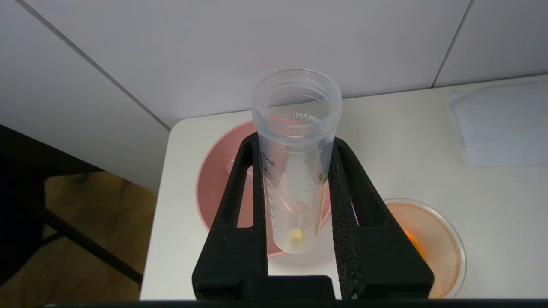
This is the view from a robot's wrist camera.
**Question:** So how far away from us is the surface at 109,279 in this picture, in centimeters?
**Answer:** 117.5 centimeters

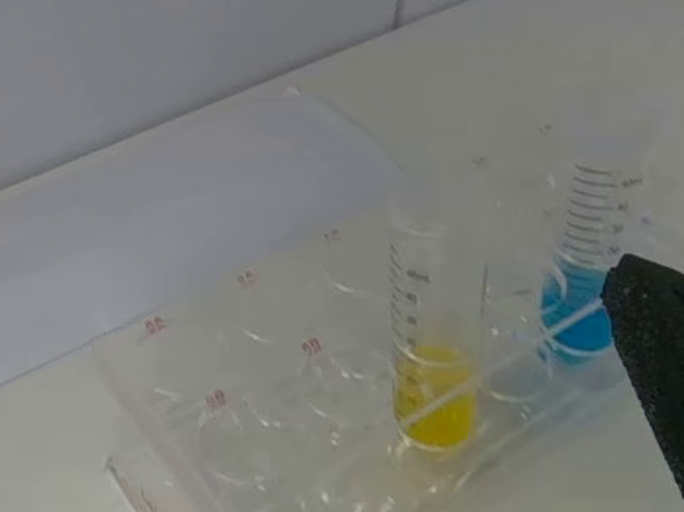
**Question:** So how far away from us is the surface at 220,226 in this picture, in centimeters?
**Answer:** 40.3 centimeters

